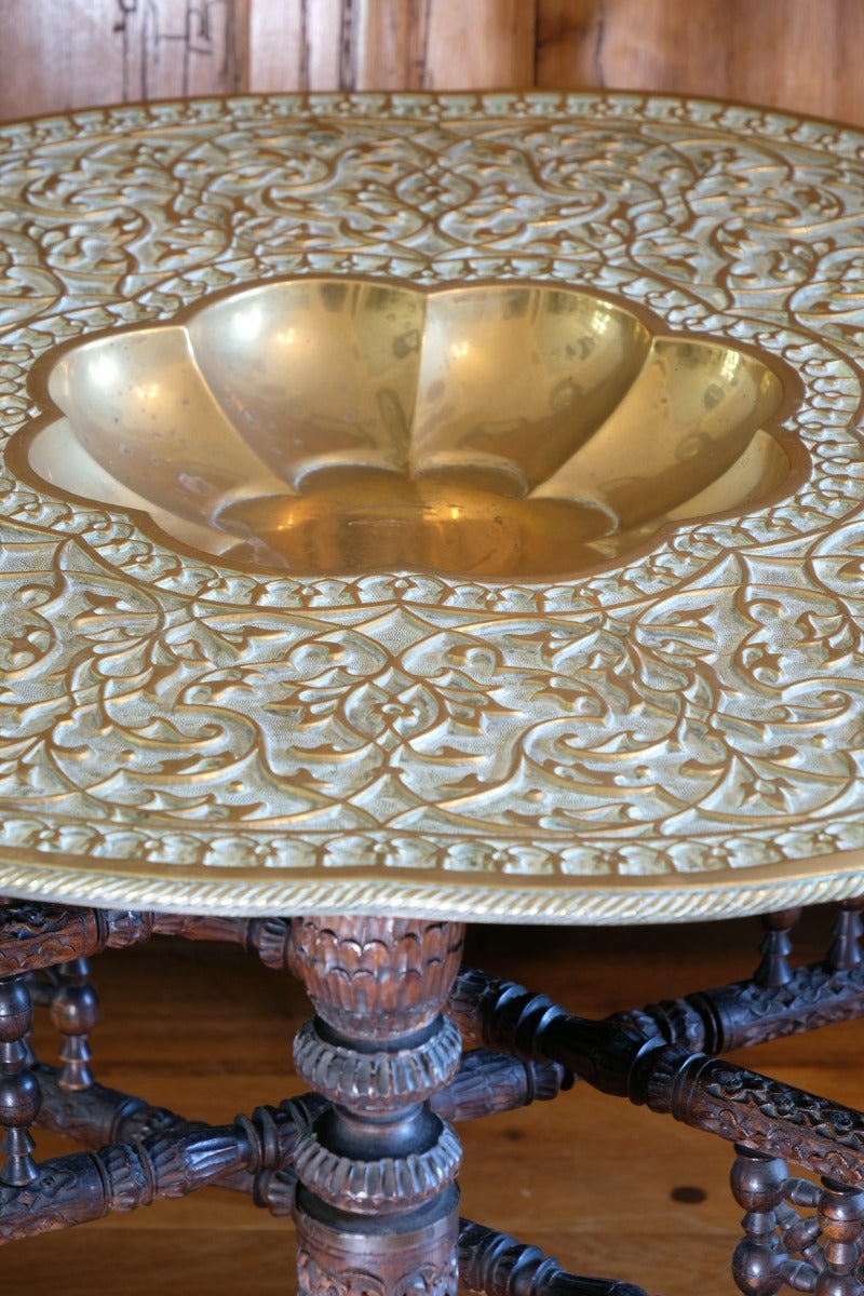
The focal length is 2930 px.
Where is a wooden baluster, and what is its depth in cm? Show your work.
Location: (73, 1023)
Edge pixels: (73, 959), (76, 1089)
Size in pixels = √((76 − 73)² + (1089 − 959)²) = 130 px
Physical size ≈ 5.3 cm
Distance = focal length × physical size / size in pixels = 2930 × 5.3 / 130 = 119.5 cm
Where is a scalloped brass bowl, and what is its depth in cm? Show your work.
Location: (410, 428)
Edge pixels: (43, 428), (779, 443)
Size in pixels = √((779 − 43)² + (443 − 428)²) = 736 px
Physical size ≈ 28.1 cm
Distance = focal length × physical size / size in pixels = 2930 × 28.1 / 736 = 111.9 cm
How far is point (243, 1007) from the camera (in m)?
1.394
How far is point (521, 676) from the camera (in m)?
0.893
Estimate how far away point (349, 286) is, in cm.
113.8
